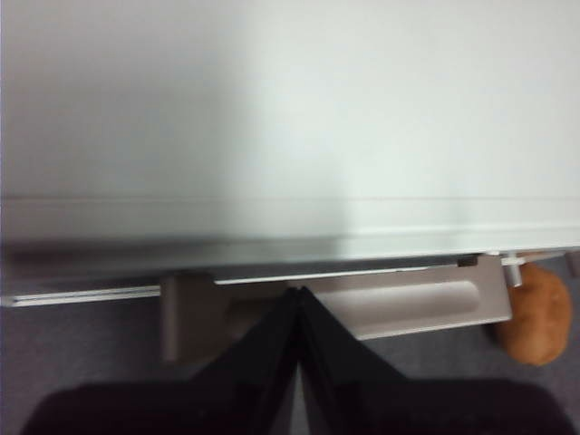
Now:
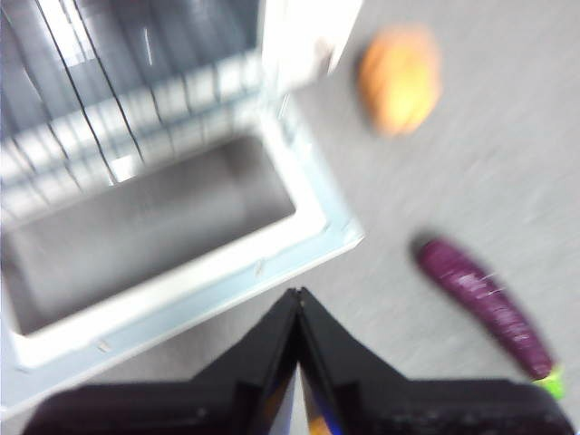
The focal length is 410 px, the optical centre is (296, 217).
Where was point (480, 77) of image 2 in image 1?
out of view
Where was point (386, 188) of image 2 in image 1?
hidden
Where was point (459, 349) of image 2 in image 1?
out of view
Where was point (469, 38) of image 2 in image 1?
out of view
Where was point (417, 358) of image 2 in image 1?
out of view
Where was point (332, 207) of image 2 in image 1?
hidden
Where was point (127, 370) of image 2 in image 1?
out of view
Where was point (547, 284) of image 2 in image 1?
out of view
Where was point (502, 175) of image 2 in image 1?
out of view
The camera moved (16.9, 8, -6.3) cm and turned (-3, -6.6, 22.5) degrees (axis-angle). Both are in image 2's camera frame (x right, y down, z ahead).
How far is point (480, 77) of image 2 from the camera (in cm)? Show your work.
In image 1: out of view, so can't triangulate
Depth: about 46.6 cm
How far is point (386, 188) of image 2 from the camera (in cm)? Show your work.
In image 1: hidden, so can't triangulate
Depth: about 41.9 cm
